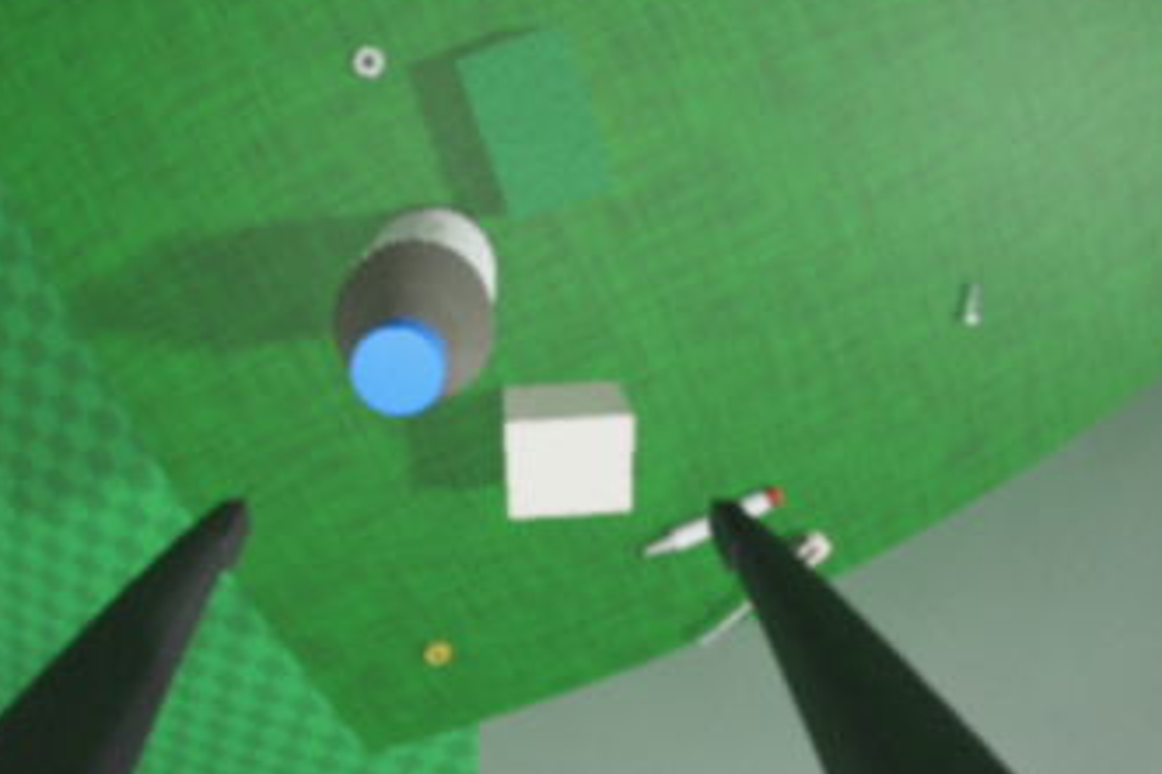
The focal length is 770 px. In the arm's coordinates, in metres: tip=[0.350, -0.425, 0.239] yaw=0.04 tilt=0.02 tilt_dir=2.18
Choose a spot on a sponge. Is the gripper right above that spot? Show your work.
Sponge: at (533, 120)
Going straight down, the gripper lands at: (484, 294)
Offset right in the picture ≈ 0.023 m
Offset up in the picture ≈ 0.064 m
Picture right, in the arm's axes = (cos(yaw), sin(yaw)) = (cos(0.04), sin(0.04)) = (0.999, 0.040)
Picture up, in the arm's axes = (-sin(yaw), cos(yaw)) = (-0.040, 0.999)
Move = offset right * picture right + offset up * picture up = 0.023 * (0.999, 0.040) + 0.064 * (-0.040, 0.999) = (0.020, 0.065) m
New position = tip + move = (0.350, -0.425) + (0.020, 0.065) = (0.370, -0.360) m
Length of the move = sqrt(0.020^2 + 0.065^2) = 0.068 m
Lined up (within 0.02 m)? 0.068 >= 0.02, so no
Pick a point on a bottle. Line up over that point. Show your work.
Bottle: at (425, 299)
Going straight down, the gripper lands at: (484, 294)
Offset right in the picture ≈ -0.022 m
Offset up in the picture ≈ 0.004 m
Picture right, in the arm's axes = (cos(yaw), sin(yaw)) = (cos(0.04), sin(0.04)) = (0.999, 0.040)
Picture up, in the arm's axes = (-sin(yaw), cos(yaw)) = (-0.040, 0.999)
Move = offset right * picture right + offset up * picture up = -0.022 * (0.999, 0.040) + 0.004 * (-0.040, 0.999) = (-0.022, 0.003) m
New position = tip + move = (0.350, -0.425) + (-0.022, 0.003) = (0.328, -0.422) m
Length of the move = sqrt((-0.022)^2 + 0.003^2) = 0.022 m
Lined up before moving (within 0.02 m)? 0.022 >= 0.02, so no
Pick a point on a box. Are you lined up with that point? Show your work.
Box: at (568, 450)
Going straight down, the gripper lands at: (484, 294)
Offset right in the picture ≈ 0.042 m
Offset up in the picture ≈ -0.099 m
Picture right, in the arm's axes = (cos(yaw), sin(yaw)) = (cos(0.04), sin(0.04)) = (0.999, 0.040)
Picture up, in the arm's axes = (-sin(yaw), cos(yaw)) = (-0.040, 0.999)
Move = offset right * picture right + offset up * picture up = 0.042 * (0.999, 0.040) + (-0.099) * (-0.040, 0.999) = (0.046, -0.097) m
New position = tip + move = (0.350, -0.425) + (0.046, -0.097) = (0.396, -0.522) m
Length of the move = sqrt(0.046^2 + (-0.097)^2) = 0.107 m
Lined up (within 0.02 m)? 0.107 >= 0.02, so no
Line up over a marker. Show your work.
Marker: at (698, 527)
Going straight down, the gripper lands at: (484, 294)
Offset right in the picture ≈ 0.129 m
Offset up in the picture ≈ -0.174 m
Picture right, in the arm's axes = (cos(yaw), sin(yaw)) = (cos(0.04), sin(0.04)) = (0.999, 0.040)
Picture up, in the arm's axes = (-sin(yaw), cos(yaw)) = (-0.040, 0.999)
Move = offset right * picture right + offset up * picture up = 0.129 * (0.999, 0.040) + (-0.174) * (-0.040, 0.999) = (0.136, -0.169) m
New position = tip + move = (0.350, -0.425) + (0.136, -0.169) = (0.486, -0.594) m
Length of the move = sqrt(0.136^2 + (-0.169)^2) = 0.217 m
Lined up before moving (within 0.02 m)? 0.217 >= 0.02, so no
